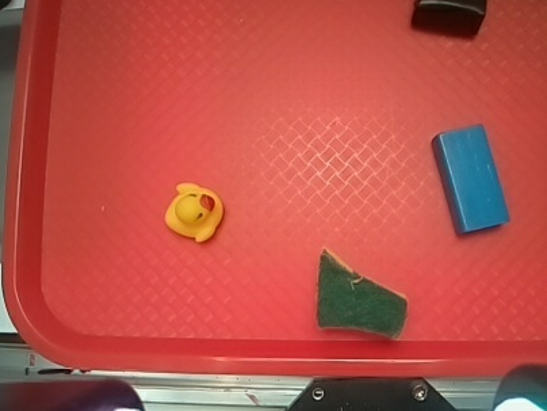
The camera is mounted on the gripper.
The blue block near (470, 179): how wide?
(a) 2 cm (b) 3 cm (c) 1 cm
b

Give an estimate of the distance between the tray near (33, 118) and the sponge near (358, 297).
(a) 23 cm (b) 8 cm (c) 14 cm
a

Depth to the blue block near (470, 179), please.
(a) 122 cm (b) 26 cm (c) 56 cm (d) 268 cm
b

Could you tell me how long the blue block near (470, 179) is in the real world?
(a) 3 cm (b) 6 cm (c) 4 cm (d) 2 cm
b

